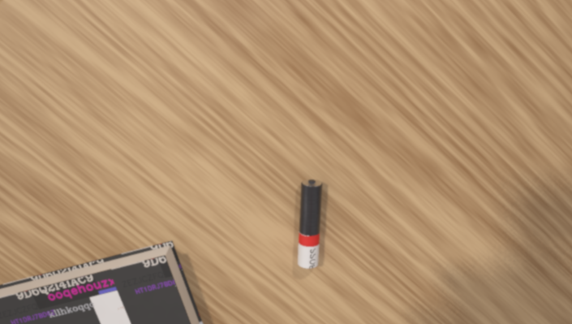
(1) Distance of the battery at (309, 223) from camera < 0.1 m?
Solution: No
(2) Compute the depth of point (122, 196) in camera coordinates. Give it in m. Just the number.
Solution: 0.277
(3) Point (339, 19): less than 0.5 m from camera?
Solution: Yes
